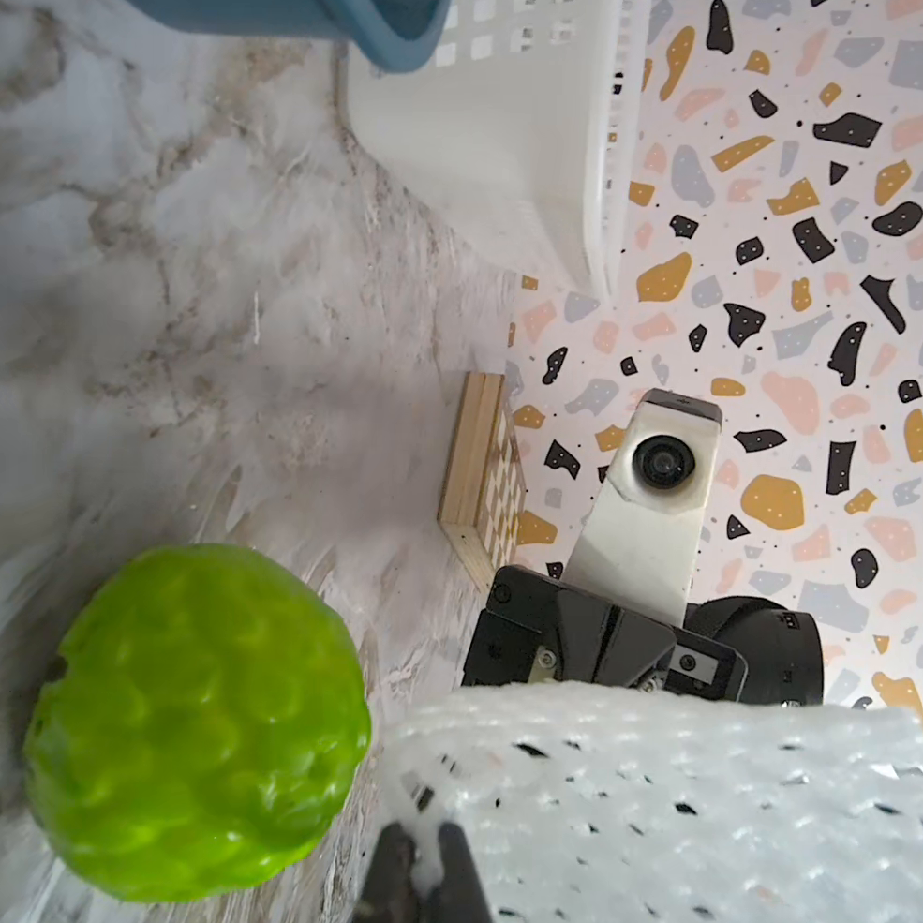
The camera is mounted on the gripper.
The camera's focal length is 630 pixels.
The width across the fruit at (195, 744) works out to 2.5 in.
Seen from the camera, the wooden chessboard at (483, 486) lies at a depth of 18.6 in.
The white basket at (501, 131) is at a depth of 8.3 in.
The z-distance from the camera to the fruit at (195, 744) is 4.7 in.
